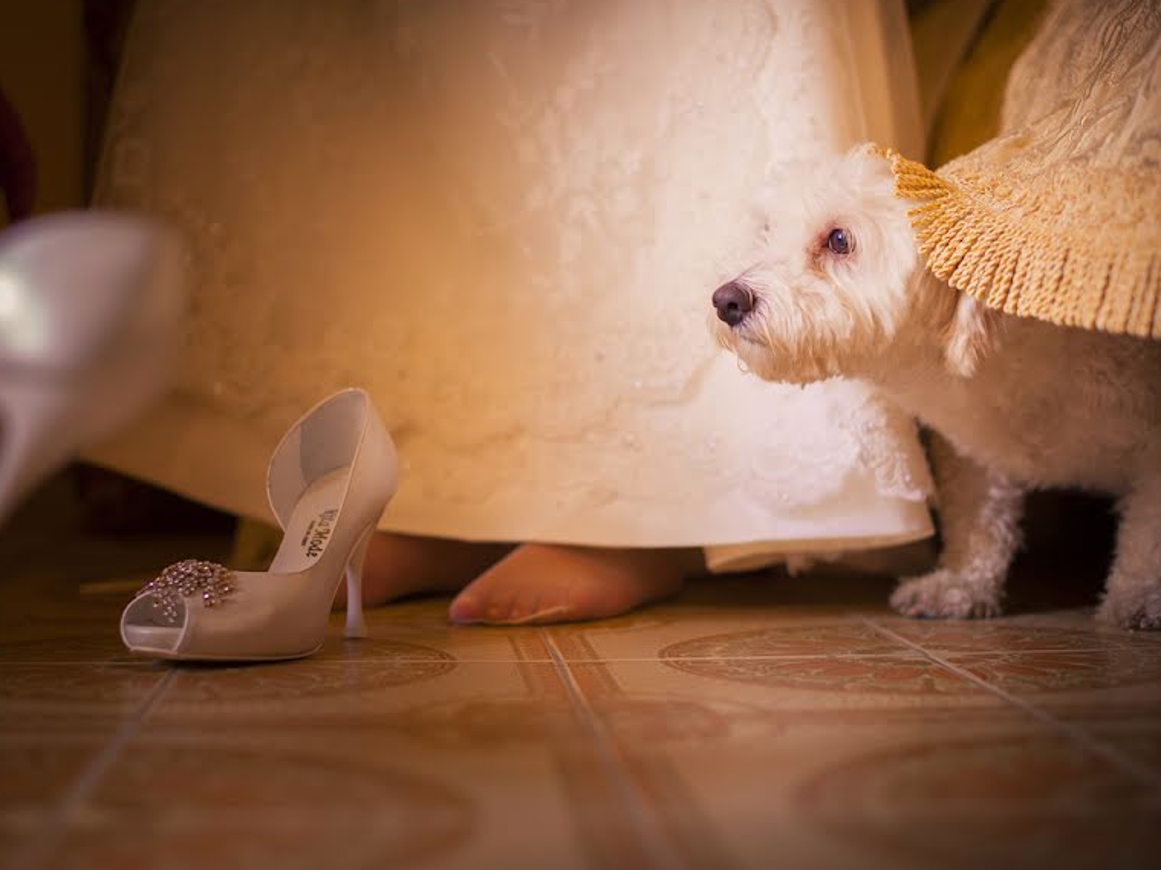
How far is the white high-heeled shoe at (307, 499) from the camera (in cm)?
111.3
